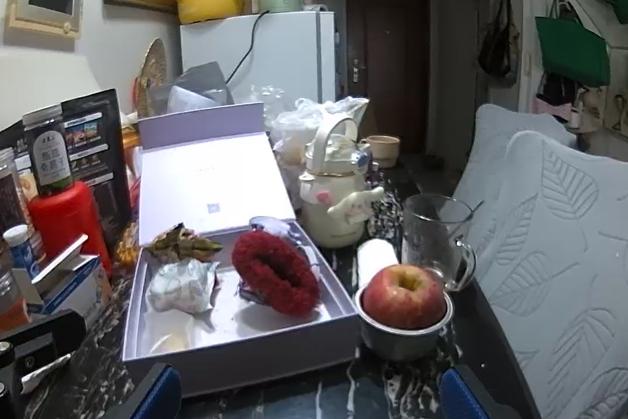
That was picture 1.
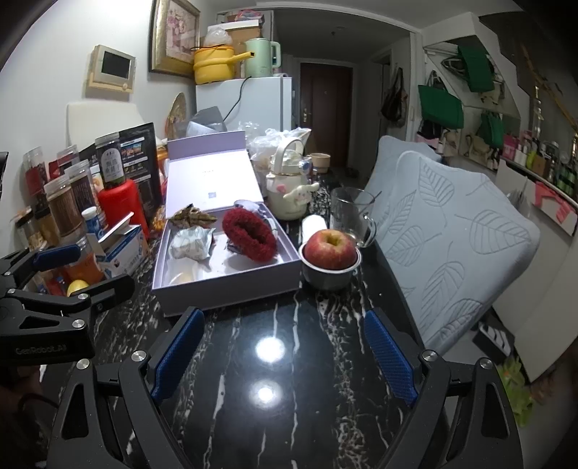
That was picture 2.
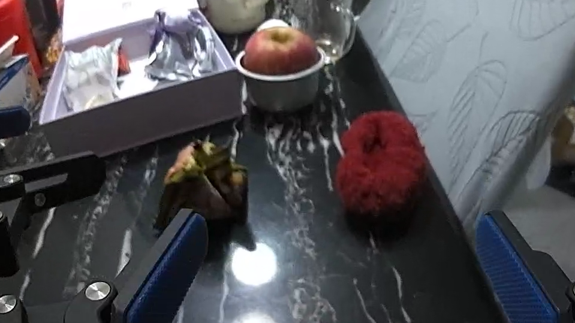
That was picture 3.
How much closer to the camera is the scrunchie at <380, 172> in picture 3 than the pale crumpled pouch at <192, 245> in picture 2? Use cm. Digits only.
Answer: 9.8
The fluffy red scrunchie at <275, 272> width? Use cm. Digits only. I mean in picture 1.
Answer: 6.7
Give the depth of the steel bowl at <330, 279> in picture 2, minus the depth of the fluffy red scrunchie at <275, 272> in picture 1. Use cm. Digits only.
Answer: -7.1
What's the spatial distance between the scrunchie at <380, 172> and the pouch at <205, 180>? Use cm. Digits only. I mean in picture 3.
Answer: 12.7
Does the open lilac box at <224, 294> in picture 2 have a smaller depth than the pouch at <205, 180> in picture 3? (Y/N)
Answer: N.
